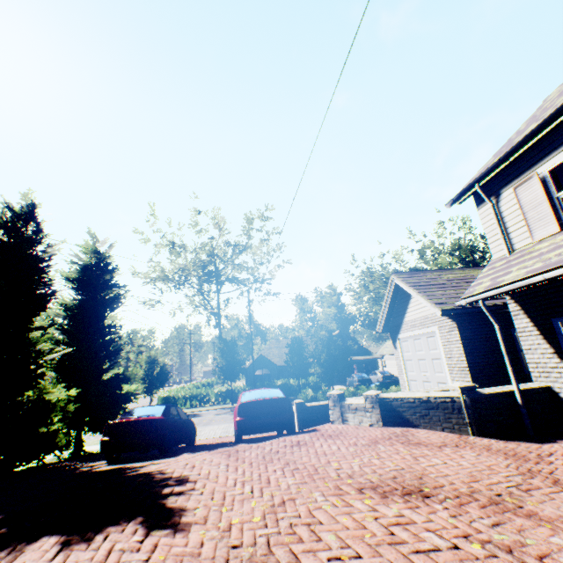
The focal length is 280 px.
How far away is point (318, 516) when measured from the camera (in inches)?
143

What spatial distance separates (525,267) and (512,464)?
4.19 meters

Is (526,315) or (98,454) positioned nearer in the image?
(526,315)

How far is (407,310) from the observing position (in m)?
13.3

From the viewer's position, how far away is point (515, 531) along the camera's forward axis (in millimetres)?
3148

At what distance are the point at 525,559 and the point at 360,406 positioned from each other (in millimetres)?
5622

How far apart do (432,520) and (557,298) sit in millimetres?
6372

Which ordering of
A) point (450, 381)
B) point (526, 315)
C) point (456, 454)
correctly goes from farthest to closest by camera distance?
point (450, 381), point (526, 315), point (456, 454)

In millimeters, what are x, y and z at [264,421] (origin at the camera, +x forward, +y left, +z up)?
(8383, 511, -4178)

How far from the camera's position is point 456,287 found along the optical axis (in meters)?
11.8

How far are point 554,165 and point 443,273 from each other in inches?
283

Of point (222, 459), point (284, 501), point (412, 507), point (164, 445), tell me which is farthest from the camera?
point (164, 445)

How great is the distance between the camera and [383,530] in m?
3.29

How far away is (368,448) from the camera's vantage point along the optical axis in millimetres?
6070

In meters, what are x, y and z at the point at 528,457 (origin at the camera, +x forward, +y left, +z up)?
(5.23, -4.58, -3.28)

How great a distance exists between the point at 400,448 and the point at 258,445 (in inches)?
137

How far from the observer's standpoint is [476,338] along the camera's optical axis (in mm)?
10141

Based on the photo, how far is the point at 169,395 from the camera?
30.5m

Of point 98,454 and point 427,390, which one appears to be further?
point 98,454

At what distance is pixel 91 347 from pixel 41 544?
14250 millimetres

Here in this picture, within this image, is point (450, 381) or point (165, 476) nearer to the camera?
point (165, 476)

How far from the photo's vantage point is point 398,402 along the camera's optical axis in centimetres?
763

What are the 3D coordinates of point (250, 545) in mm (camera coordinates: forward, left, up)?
(3180, 353, -2986)
